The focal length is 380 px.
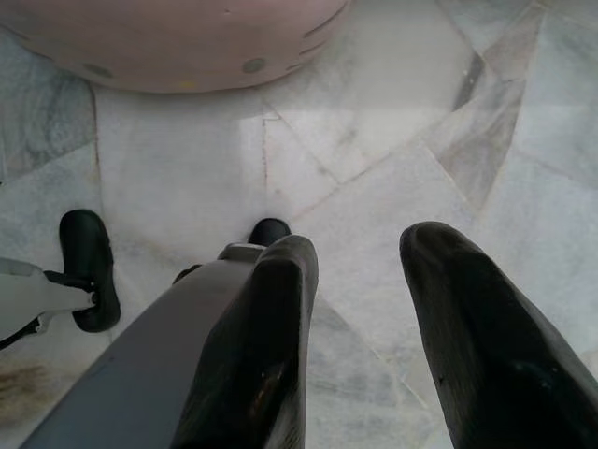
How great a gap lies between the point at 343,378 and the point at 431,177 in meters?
0.370

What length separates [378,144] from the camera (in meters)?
0.616

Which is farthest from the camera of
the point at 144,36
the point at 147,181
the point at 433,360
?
the point at 147,181

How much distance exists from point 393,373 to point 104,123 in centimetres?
62.5

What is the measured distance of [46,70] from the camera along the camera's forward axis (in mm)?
569

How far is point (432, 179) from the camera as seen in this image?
62.6 cm

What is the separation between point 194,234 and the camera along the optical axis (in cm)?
60.5

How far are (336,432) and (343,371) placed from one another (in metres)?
0.111

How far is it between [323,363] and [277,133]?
389 mm

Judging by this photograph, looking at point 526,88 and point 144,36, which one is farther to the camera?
point 526,88

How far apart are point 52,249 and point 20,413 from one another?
276 mm

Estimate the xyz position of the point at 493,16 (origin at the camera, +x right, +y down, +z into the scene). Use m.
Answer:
(0.318, -0.327, 0.613)

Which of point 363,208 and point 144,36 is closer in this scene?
point 144,36

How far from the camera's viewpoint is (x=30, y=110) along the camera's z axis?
573mm

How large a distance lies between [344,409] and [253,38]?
1.924 feet

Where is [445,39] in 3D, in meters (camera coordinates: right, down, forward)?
(0.238, -0.288, 0.611)

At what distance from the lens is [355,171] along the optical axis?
2.025 ft

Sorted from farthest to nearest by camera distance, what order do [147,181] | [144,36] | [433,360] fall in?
1. [147,181]
2. [144,36]
3. [433,360]

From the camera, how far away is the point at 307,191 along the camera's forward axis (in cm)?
61.4

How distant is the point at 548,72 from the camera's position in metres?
0.627

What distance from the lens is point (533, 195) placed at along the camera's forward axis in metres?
0.640

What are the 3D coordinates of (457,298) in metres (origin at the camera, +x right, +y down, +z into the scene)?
(0.029, 0.015, 0.068)
